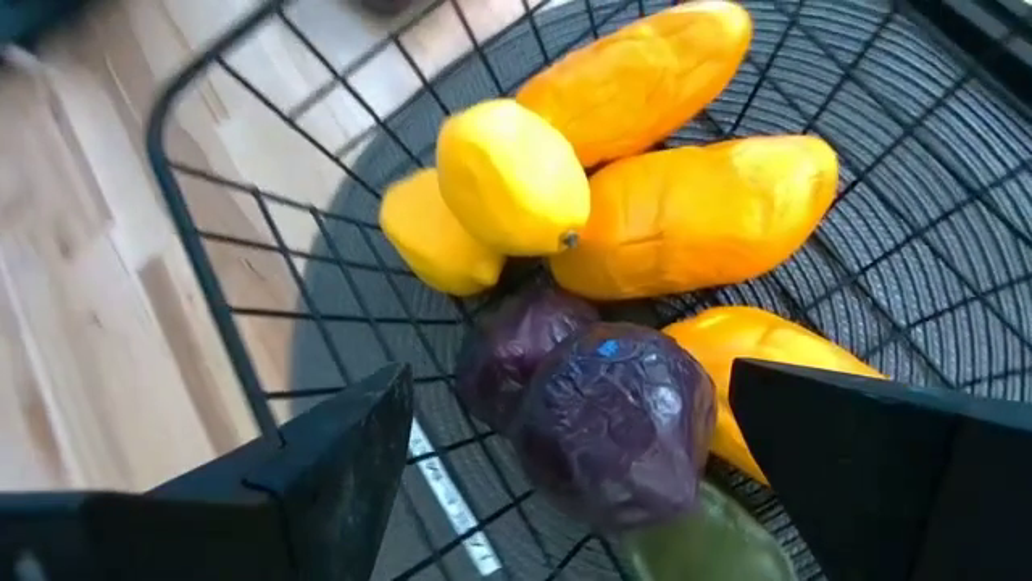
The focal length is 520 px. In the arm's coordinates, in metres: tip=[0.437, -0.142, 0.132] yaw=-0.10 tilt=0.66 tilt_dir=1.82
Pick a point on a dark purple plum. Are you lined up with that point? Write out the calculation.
Dark purple plum: at (610, 436)
Going straight down, the gripper lands at: (600, 393)
Offset right in the image ~ 0.002 m
Offset up in the image ~ -0.012 m
Image right, in the arm's axes = (cos(yaw), sin(yaw)) = (cos(-0.10), sin(-0.10)) = (0.995, -0.100)
Image up, in the arm's axes = (-sin(yaw), cos(yaw)) = (0.100, 0.995)
Move = offset right * image right + offset up * image up = 0.002 * (0.995, -0.100) + (-0.012) * (0.100, 0.995) = (0.001, -0.012) m
Target = tip + move = (0.437, -0.142) + (0.001, -0.012) = (0.438, -0.154) m
Distance to move = sqrt(0.001**2 + (-0.012)**2) = 0.012 m
Lined up (within 0.02 m)? 0.012 < 0.02, so yes
